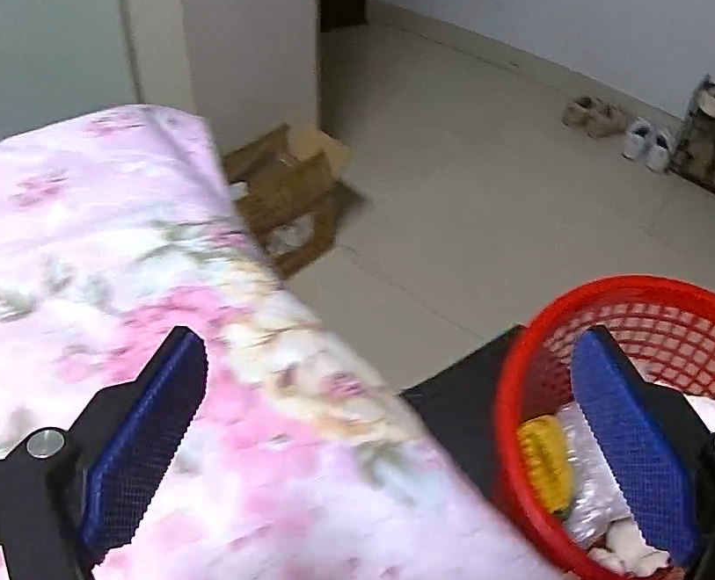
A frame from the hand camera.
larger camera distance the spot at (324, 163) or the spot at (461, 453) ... the spot at (324, 163)
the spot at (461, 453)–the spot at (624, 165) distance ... 56.9 in
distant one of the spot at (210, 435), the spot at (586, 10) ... the spot at (586, 10)
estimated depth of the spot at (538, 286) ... 47.3 in
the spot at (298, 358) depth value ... 10.1 in
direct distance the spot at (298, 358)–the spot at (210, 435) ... 2.3 in
